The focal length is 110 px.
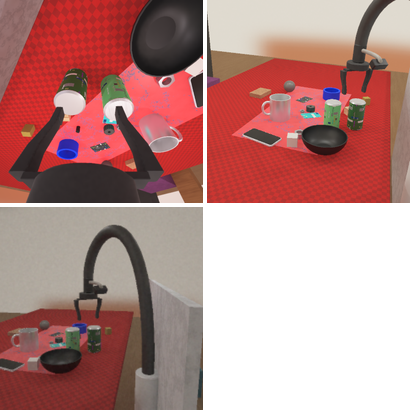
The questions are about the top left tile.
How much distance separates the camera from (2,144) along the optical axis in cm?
49.4

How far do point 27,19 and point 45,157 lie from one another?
0.701m

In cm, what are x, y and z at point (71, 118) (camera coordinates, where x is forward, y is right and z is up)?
(41.9, -11.5, -6.5)

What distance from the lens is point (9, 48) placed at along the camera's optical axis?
0.511 meters

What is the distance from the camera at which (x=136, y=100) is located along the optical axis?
384 millimetres

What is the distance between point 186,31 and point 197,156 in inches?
26.65

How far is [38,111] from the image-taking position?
38.7cm

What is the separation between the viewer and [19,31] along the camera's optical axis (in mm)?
498

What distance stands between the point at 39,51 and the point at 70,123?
0.880ft

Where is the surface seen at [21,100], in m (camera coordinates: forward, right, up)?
(0.355, -0.267, 0.003)

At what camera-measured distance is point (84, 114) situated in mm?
410

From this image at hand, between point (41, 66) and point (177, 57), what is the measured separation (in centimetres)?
34.5

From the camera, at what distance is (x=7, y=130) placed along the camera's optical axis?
0.438 meters

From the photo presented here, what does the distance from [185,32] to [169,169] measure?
77.1 centimetres

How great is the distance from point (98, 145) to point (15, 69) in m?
0.446

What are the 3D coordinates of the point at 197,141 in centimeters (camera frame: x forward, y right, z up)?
(55.6, 43.9, -18.7)

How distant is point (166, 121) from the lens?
0.456m

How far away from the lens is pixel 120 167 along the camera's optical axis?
0.687m
